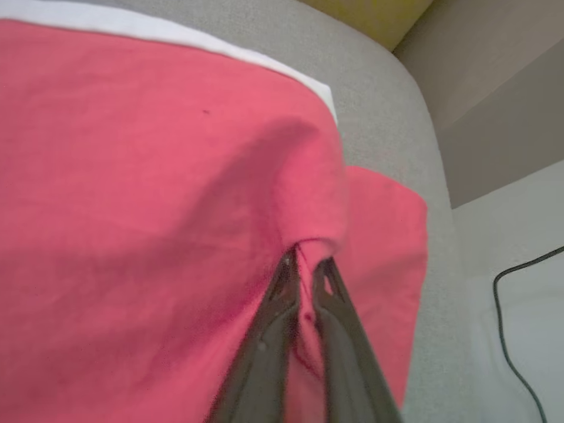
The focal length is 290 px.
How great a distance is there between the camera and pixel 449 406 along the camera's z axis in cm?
19.1

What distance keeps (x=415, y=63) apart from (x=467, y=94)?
116mm

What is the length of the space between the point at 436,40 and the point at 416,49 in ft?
0.12

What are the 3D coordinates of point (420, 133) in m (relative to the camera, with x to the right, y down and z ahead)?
(0.159, -0.090, 0.330)

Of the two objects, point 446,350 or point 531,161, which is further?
point 531,161

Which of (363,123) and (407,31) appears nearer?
(363,123)

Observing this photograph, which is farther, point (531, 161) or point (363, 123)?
point (531, 161)

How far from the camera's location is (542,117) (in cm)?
32.2

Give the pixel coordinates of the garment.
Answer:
(102, 205)

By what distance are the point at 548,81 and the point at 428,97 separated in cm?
14.0

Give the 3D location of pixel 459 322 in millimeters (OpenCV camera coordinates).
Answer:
(152, 95, 230)

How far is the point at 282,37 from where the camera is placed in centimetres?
28.6

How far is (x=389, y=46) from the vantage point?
429 mm

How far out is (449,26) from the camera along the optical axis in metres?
0.37

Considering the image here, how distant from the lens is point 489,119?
337 millimetres

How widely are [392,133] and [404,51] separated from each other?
0.23 m

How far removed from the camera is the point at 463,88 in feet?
1.15

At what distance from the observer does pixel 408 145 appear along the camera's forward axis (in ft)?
0.99
